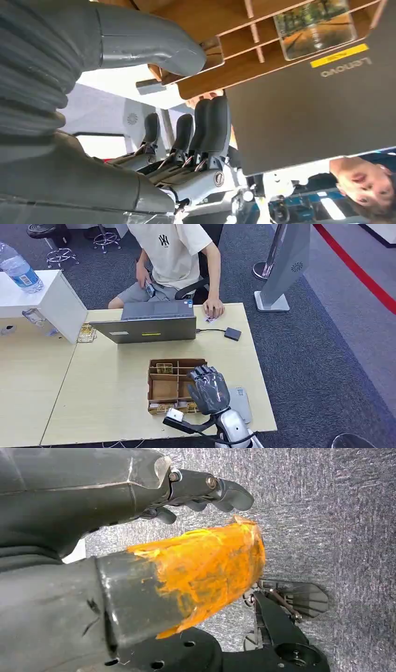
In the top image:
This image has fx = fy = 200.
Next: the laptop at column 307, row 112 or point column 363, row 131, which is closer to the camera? Point column 363, row 131 is closer.
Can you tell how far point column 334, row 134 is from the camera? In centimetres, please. Depth: 25.9 cm.
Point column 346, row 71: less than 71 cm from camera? Yes
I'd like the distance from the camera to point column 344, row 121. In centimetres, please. It's 26.0 cm away.
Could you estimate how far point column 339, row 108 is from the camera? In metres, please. The depth is 0.269 m.
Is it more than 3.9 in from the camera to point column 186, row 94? Yes
